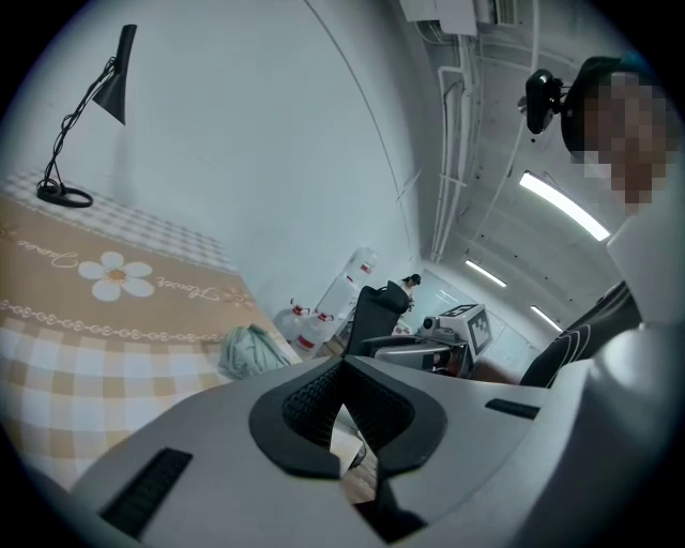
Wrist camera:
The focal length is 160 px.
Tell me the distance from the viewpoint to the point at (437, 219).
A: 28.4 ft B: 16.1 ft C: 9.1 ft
C
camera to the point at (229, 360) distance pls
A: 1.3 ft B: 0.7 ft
B
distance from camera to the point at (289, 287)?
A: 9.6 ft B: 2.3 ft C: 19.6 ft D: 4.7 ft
D
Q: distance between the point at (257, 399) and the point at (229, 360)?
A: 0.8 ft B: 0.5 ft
A
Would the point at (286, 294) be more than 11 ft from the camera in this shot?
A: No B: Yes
A
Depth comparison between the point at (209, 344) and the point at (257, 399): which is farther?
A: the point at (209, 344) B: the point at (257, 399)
A
